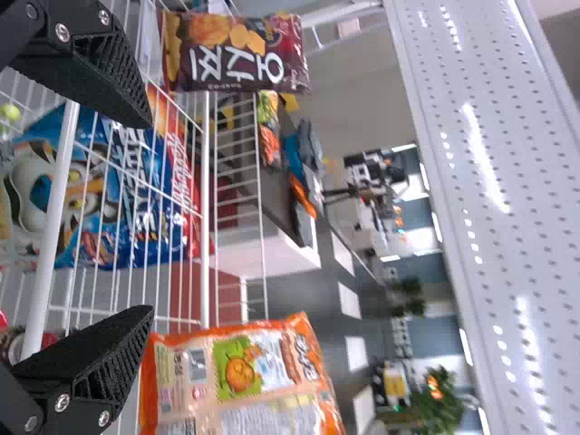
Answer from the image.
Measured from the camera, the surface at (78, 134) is 48.9 cm away.
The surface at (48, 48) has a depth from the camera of 9.9 cm.
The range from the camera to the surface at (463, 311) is 41.1 cm.
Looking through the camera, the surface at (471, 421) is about 661.9 cm away.
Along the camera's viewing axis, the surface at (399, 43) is 55.6 cm out.
